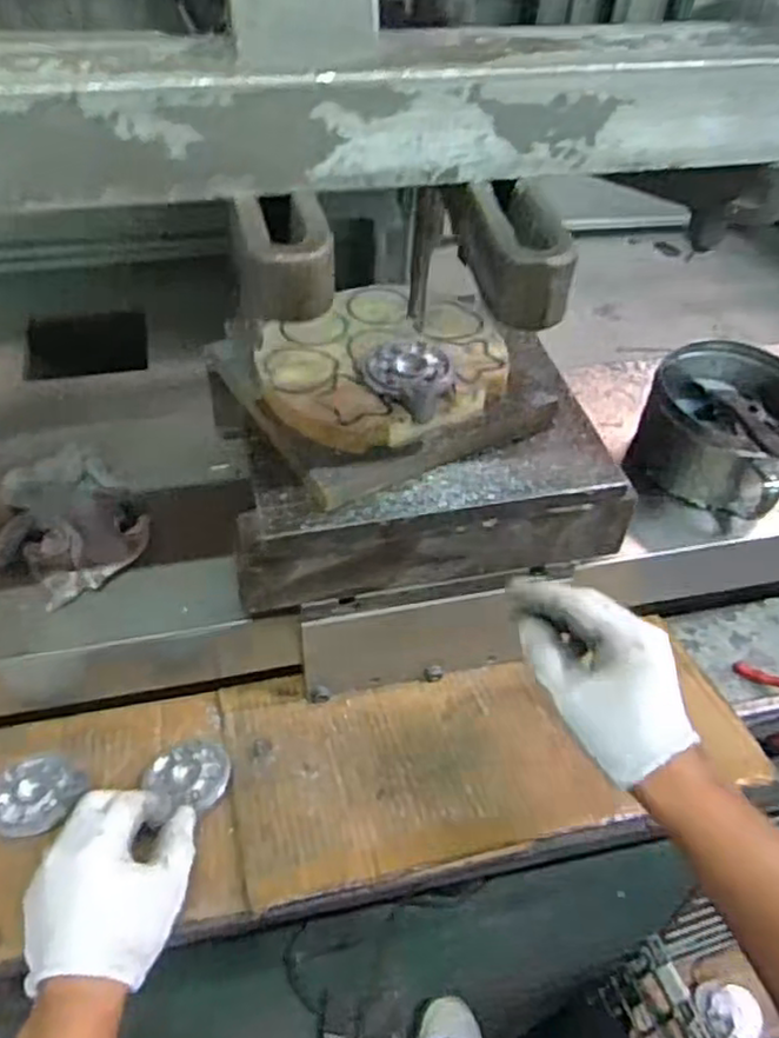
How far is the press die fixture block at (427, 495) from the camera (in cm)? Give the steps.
Edges: (236, 549), (634, 490)
Real span ~ 30.2 cm
Apparent span = sqrt((634 - 236)**2 + (549 - 490)**2) = 402 px
Focal length ~ 800 px
Distance = focal length * real span / apparent span = 800 * 30.2 / 402 = 60.1 cm
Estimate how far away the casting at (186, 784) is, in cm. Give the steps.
Edges: (140, 784), (229, 784)
Real span ~ 6.4 cm
Apparent span = 229 - 140 = 89 px
Distance = focal length * real span / apparent span = 800 * 6.4 / 89 = 57.5 cm
